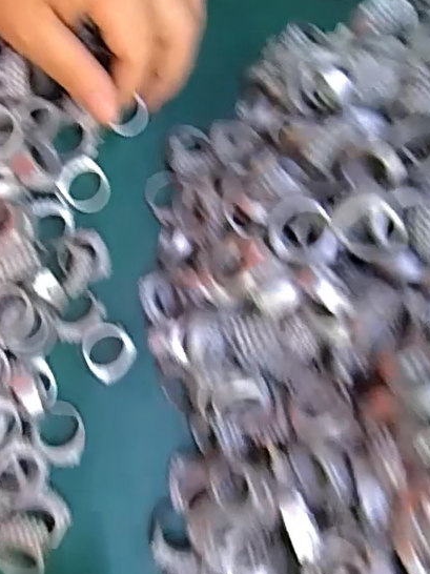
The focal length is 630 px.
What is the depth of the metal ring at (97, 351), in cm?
28.9
